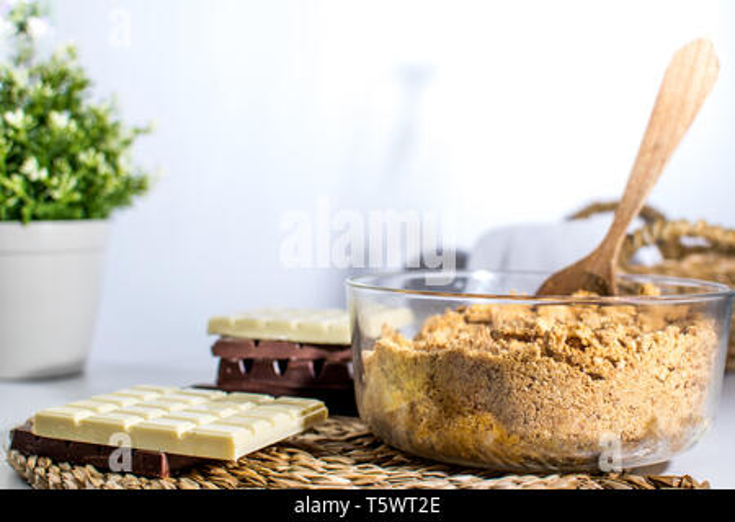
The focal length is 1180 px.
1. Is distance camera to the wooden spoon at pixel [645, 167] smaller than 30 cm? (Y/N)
N.
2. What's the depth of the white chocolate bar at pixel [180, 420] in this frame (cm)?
It's about 55.7 cm away.
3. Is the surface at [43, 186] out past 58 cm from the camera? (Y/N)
Y.
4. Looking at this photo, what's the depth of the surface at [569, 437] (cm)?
Looks like 52.5 cm.
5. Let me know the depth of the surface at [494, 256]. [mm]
Approximately 927 mm.
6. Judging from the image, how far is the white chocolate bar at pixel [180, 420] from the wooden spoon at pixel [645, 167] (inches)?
Close to 11.1 in.
